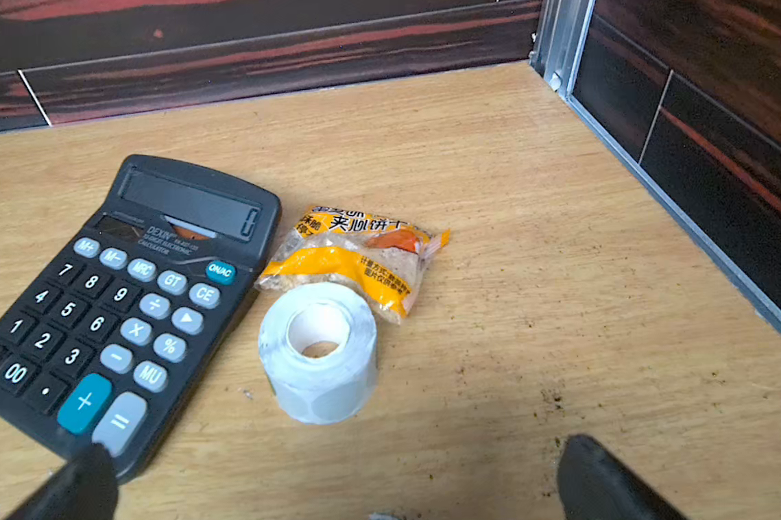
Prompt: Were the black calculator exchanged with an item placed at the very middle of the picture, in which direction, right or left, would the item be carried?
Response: left

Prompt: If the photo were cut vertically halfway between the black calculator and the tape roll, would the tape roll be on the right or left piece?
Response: right

